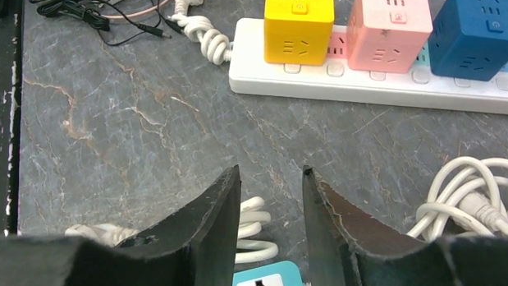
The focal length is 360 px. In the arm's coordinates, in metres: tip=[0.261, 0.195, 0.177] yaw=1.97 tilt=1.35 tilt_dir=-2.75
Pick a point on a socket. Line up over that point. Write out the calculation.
Socket: at (387, 92)
Spot straight below the gripper: (262, 239)
Offset right in the picture ≈ 0.117 m
Offset up in the picture ≈ 0.136 m
Picture right, in the arm's axes = (cos(yaw), sin(yaw)) = (cos(1.97), sin(1.97)) = (-0.389, 0.921)
Picture up, in the arm's axes = (-sin(yaw), cos(yaw)) = (-0.921, -0.389)
Move = offset right · picture right + offset up · picture up = 0.117 · (-0.389, 0.921) + 0.136 · (-0.921, -0.389) = (-0.171, 0.055) m
New position = tip + move = (0.261, 0.195) + (-0.171, 0.055) = (0.090, 0.250) m
Distance to move = √((-0.171)² + 0.055²) = 0.180 m
Lined up before the move (within 0.02 m)? 0.180 ≥ 0.02, so no
